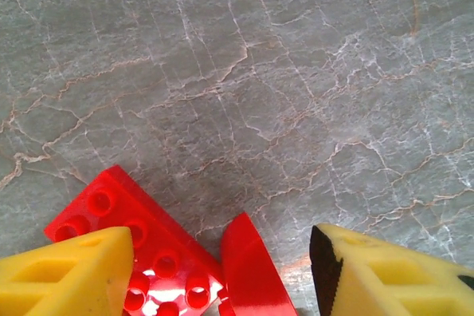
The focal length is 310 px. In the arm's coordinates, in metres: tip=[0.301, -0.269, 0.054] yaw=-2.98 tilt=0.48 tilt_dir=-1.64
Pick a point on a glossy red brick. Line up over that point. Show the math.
Glossy red brick: at (146, 248)
Going straight down, the gripper lands at: (208, 208)
Offset right in the picture ≈ -0.024 m
Offset up in the picture ≈ -0.009 m
Picture right, in the arm's axes = (cos(yaw), sin(yaw)) = (cos(-2.98), sin(-2.98)) = (-0.987, -0.161)
Picture up, in the arm's axes = (-sin(yaw), cos(yaw)) = (0.161, -0.987)
Move = offset right · picture right + offset up · picture up = -0.024 · (-0.987, -0.161) + (-0.009) · (0.161, -0.987) = (0.022, 0.013) m
Target = tip + move = (0.301, -0.269) + (0.022, 0.013) = (0.323, -0.256) m
Distance to move = √(0.022² + 0.013²) = 0.026 m
Lined up before moving (within 0.02 m)? 0.026 ≥ 0.02, so no
